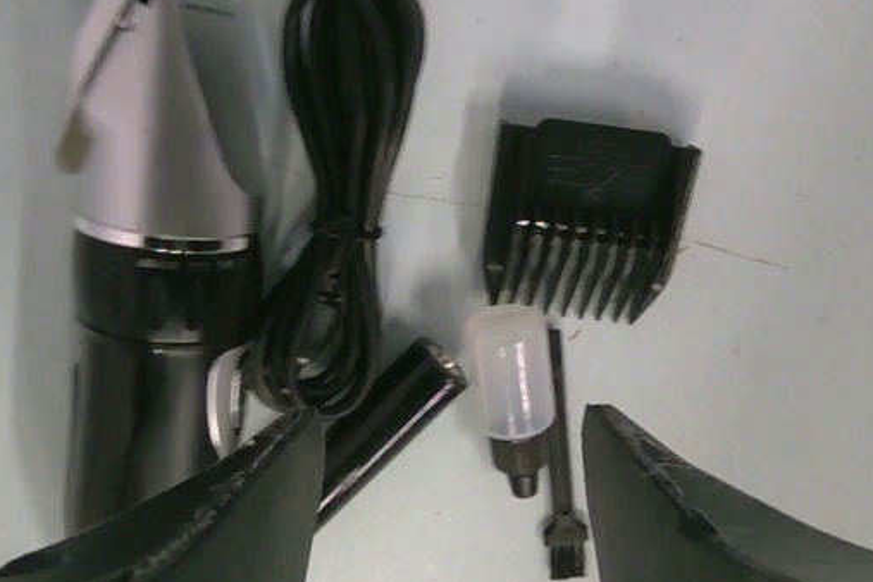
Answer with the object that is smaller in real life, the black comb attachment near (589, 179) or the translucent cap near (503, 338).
the translucent cap
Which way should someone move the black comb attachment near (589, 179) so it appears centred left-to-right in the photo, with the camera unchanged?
left
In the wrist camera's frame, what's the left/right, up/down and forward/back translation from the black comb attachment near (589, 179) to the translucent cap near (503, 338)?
left by 2.0 cm, down by 3.8 cm, forward by 0.8 cm
